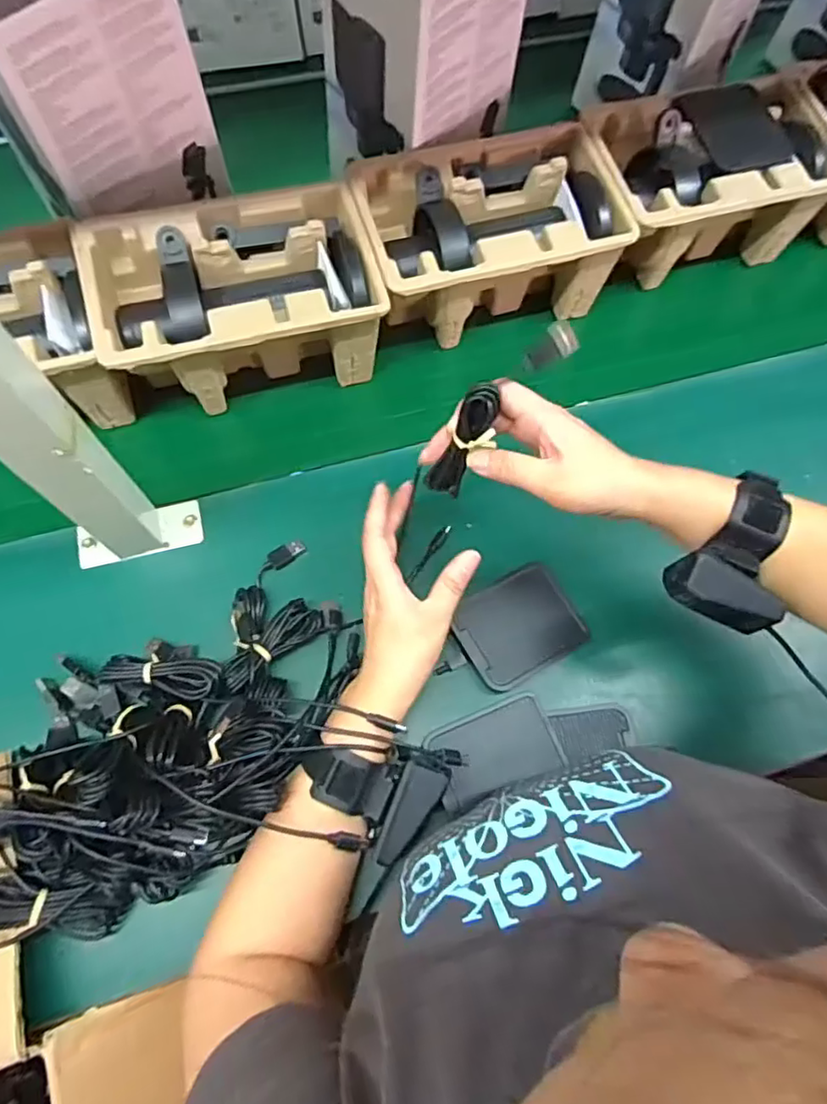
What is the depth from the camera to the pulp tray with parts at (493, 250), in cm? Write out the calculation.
Opposite edges: (374, 261), (624, 202)
Real size parallel to the image plane ≈ 24.1 cm
Apparent size = √((624 - 374)² + (261 - 202)²) = 257 px
Focal length ≈ 610 px
Distance = focal length · real size / apparent size = 610 · 24.1 / 257 = 57.2 cm
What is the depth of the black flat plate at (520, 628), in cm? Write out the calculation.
Opposite edges: (465, 657), (566, 597)
Real size parallel to the image plane ≈ 9.6 cm
Apparent size = √((566 - 465)² + (657 - 597)²) = 117 px
Distance = focal length · real size / apparent size = 610 · 9.6 / 117 = 50.1 cm
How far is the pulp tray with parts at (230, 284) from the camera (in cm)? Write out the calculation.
Opposite edges: (88, 326), (381, 276)
Real size parallel to the image plane ≈ 26.0 cm
Apparent size = √((381 - 88)² + (326 - 276)²) = 297 px
Distance = focal length · real size / apparent size = 610 · 26.0 / 297 = 53.4 cm
